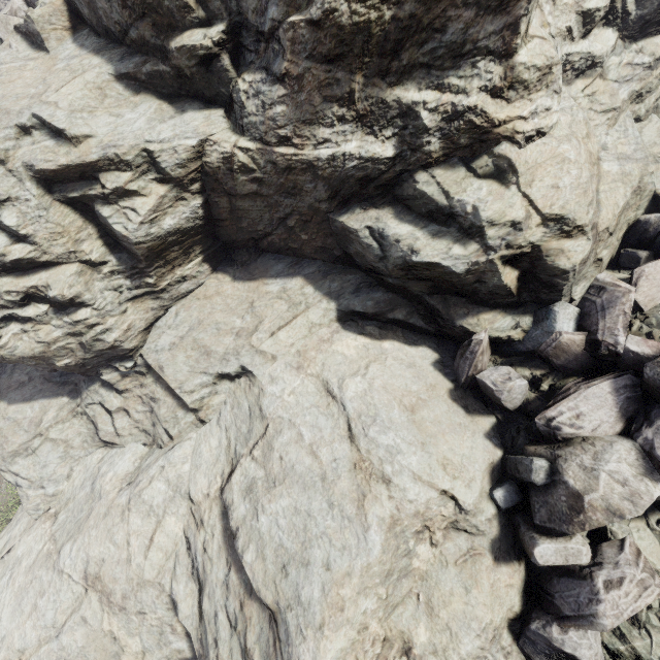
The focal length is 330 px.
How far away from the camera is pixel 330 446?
15.2 ft

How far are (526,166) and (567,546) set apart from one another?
4.18 m

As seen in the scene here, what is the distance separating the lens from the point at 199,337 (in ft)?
19.8

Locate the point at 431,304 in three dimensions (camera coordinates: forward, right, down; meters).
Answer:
(5.26, 1.62, -0.40)

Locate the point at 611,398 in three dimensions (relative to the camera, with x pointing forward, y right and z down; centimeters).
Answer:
(376, 320, 78)

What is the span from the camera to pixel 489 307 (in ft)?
15.9

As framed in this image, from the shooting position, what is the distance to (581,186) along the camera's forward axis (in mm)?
3871

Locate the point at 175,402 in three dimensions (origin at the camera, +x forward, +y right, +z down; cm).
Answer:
(631, -295, 139)

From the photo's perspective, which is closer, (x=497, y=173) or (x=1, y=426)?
(x=497, y=173)

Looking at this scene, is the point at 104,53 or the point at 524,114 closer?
the point at 524,114

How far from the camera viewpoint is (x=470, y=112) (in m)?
3.77

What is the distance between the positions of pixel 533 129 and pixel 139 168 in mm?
5036

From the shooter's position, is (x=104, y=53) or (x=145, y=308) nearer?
(x=104, y=53)

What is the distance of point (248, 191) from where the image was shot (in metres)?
4.93

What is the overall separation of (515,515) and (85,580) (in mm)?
7103

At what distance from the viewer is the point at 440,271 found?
4422 millimetres

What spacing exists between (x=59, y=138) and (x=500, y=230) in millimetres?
5825

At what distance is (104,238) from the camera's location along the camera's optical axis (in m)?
5.27

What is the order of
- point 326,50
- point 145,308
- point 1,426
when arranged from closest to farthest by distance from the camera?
point 326,50 → point 145,308 → point 1,426

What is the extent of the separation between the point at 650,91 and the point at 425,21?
3.88 meters

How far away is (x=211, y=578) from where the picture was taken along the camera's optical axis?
4.87 metres

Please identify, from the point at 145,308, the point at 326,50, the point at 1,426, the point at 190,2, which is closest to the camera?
the point at 326,50

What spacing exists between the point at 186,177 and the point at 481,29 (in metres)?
3.98
